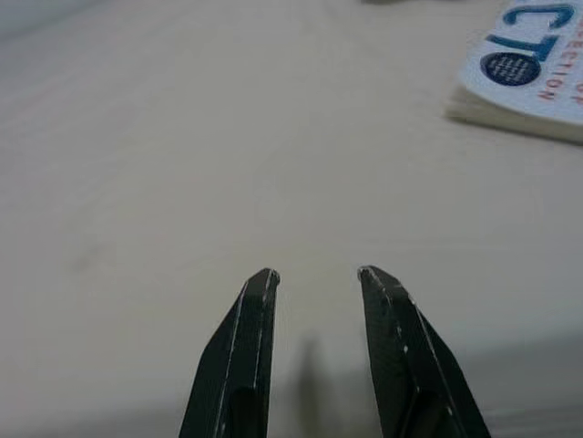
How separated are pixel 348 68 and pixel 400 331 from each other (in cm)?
31.1

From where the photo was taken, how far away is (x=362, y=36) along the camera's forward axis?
37.2cm

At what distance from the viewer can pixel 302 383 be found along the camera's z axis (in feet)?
0.61

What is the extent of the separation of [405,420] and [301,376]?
12.4cm

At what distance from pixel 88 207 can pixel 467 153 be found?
31.5 cm

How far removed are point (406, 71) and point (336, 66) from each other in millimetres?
73

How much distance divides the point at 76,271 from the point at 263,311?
25.9 cm

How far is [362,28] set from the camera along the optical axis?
0.38 m

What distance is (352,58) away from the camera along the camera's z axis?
13.82 inches

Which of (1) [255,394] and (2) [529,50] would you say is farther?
(2) [529,50]

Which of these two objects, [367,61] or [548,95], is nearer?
[548,95]

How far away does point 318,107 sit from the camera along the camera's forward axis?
0.32 meters

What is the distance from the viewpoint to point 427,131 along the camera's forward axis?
256 mm

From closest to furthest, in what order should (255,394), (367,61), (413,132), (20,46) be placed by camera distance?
(255,394), (413,132), (367,61), (20,46)

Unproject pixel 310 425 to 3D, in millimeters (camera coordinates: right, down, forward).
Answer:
(8, 97, 175)

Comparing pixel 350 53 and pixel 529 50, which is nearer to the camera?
pixel 529 50

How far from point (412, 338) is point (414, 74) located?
0.28 meters

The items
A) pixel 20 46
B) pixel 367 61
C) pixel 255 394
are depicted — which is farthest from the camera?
pixel 20 46

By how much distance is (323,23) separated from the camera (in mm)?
422

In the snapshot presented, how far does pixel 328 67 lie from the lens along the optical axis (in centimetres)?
35.6

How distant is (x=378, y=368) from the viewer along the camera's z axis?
0.09 meters

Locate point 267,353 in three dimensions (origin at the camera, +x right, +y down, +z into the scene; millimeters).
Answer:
(-5, 28, 77)

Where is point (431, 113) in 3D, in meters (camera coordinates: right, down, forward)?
(0.098, -0.076, 0.265)
